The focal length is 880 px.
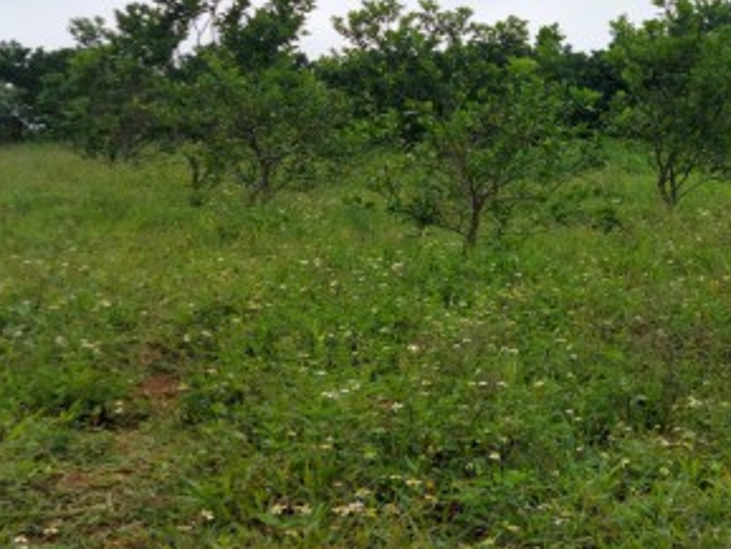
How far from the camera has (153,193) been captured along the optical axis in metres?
13.7

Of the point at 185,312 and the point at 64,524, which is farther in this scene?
the point at 185,312

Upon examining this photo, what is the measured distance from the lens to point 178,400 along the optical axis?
198 inches

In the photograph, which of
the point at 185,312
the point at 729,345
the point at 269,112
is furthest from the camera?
the point at 269,112

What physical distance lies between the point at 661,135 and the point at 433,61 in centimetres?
915

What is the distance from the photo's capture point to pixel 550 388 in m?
4.35

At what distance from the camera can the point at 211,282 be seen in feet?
23.4

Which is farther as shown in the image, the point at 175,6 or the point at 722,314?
the point at 175,6

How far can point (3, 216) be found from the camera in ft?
37.5

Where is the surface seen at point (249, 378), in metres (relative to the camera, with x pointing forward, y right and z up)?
(5.11, -0.58, -0.55)

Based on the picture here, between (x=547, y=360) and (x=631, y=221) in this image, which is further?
(x=631, y=221)

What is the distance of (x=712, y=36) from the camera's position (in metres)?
10.5

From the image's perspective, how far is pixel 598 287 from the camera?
617 centimetres

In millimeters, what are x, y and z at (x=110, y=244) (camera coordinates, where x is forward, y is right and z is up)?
(9291, -2343, 323)

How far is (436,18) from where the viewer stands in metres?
20.3

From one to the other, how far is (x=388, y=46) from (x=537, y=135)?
12.8 meters

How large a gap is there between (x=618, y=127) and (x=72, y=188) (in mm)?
8300

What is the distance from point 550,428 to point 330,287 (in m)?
3.04

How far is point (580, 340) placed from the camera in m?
5.15

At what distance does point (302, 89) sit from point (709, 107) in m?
5.76

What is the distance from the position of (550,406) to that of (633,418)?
41cm

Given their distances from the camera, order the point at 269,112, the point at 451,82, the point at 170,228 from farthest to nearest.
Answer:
the point at 451,82
the point at 269,112
the point at 170,228

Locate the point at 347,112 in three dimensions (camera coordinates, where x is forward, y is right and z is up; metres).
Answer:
(13.42, -0.22, 2.43)
